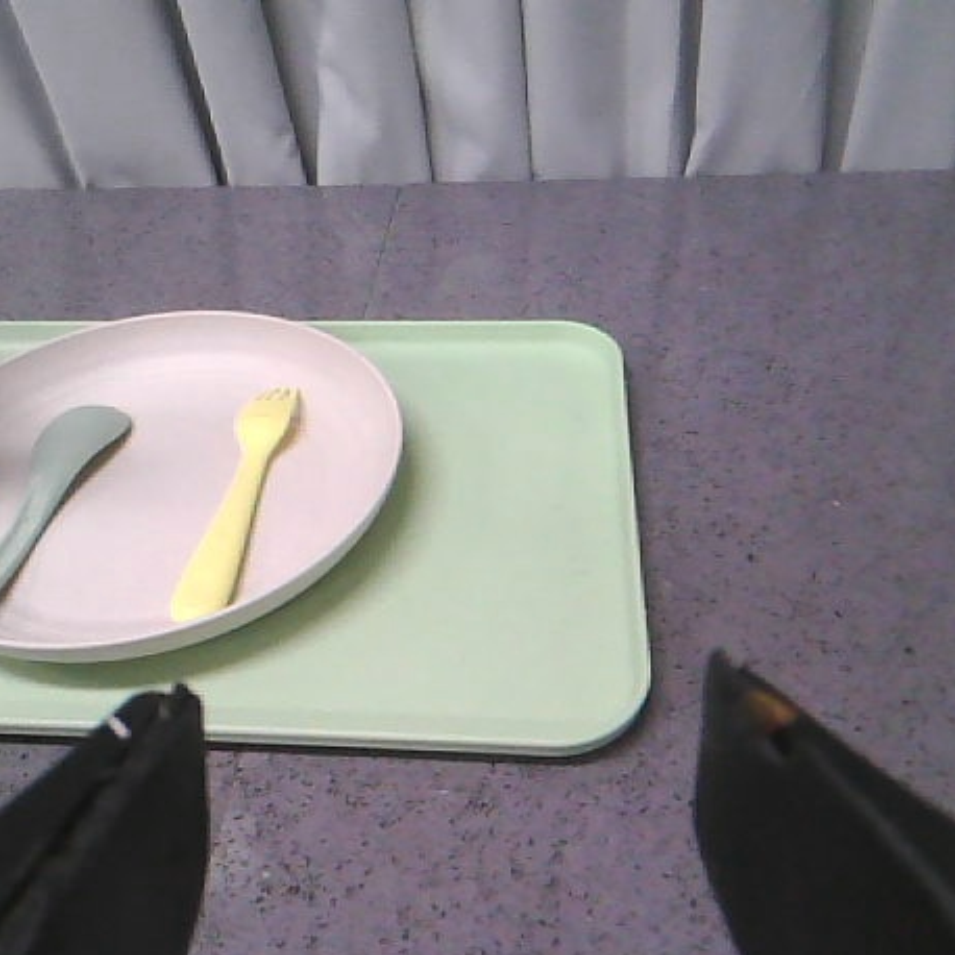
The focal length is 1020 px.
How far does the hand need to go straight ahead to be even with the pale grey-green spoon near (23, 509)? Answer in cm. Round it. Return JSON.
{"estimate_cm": 31}
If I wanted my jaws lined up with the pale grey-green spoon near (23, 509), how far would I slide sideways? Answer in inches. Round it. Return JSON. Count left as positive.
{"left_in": 7}
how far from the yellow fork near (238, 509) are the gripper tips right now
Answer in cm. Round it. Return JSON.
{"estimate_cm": 34}
